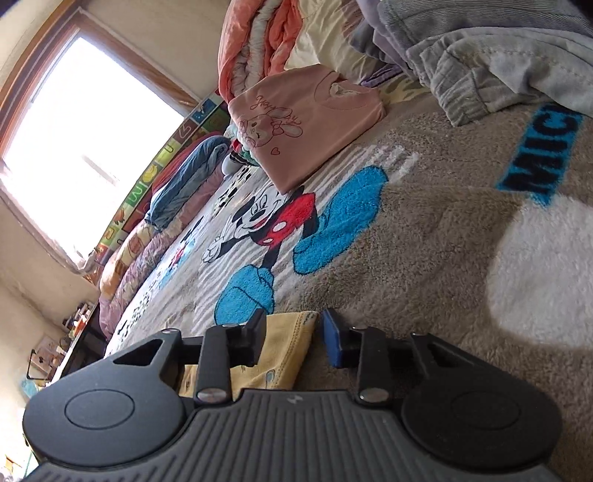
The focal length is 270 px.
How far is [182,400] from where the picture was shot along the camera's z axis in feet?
0.176

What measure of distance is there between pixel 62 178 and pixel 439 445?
2282mm

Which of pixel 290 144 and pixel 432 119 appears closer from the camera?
pixel 432 119

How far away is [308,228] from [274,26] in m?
0.653

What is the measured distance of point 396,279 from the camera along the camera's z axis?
12.5cm

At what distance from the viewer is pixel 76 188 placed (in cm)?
150.3

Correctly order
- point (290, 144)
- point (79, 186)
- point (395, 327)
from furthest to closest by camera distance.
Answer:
point (79, 186) > point (290, 144) > point (395, 327)

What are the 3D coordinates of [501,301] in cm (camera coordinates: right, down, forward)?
(7.5, 1.9, 7.8)

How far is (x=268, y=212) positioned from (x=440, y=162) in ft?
0.831

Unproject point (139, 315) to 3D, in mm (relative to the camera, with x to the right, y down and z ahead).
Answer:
(-491, 211, 766)

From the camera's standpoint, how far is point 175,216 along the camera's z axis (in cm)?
123.8

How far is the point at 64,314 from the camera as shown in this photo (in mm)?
1750

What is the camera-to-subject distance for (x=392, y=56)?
264 millimetres

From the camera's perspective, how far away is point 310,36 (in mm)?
453

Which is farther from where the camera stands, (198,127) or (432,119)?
(198,127)

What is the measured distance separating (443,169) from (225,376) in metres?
0.161

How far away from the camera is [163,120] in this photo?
1570mm
